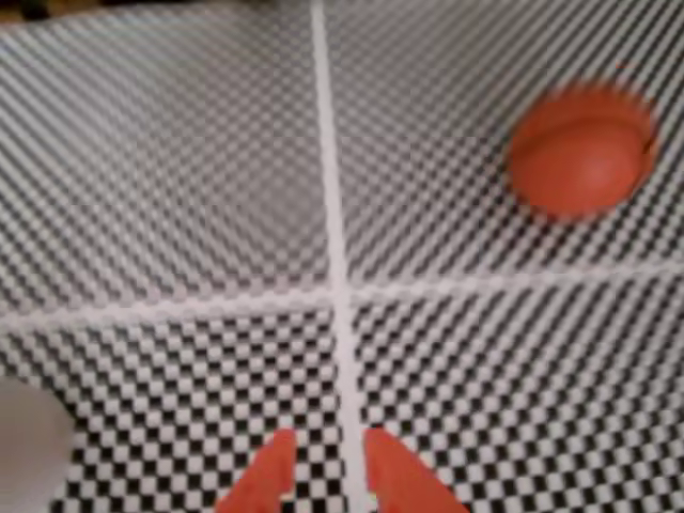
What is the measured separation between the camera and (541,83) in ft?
0.784

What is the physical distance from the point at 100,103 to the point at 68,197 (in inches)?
2.55

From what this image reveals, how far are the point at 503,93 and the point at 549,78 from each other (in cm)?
3.5

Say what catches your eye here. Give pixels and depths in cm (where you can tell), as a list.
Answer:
- cup [27,450]
- basketball [577,155]: 16.7 cm

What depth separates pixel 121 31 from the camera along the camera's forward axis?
0.810 feet

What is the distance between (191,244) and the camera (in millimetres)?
195

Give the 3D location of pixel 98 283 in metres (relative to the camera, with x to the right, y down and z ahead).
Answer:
(-0.121, 0.011, 0.187)

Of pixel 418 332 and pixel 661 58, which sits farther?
pixel 661 58

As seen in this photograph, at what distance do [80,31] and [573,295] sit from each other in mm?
346

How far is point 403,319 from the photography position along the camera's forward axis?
186mm

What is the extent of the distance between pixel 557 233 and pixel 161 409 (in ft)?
0.716

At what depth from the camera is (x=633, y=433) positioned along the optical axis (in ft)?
0.554

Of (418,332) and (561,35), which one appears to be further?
(561,35)

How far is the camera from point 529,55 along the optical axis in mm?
248

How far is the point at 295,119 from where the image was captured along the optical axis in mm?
223

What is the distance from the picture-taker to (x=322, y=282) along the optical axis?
191 millimetres

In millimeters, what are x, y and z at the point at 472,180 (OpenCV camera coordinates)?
(76, -47, 213)
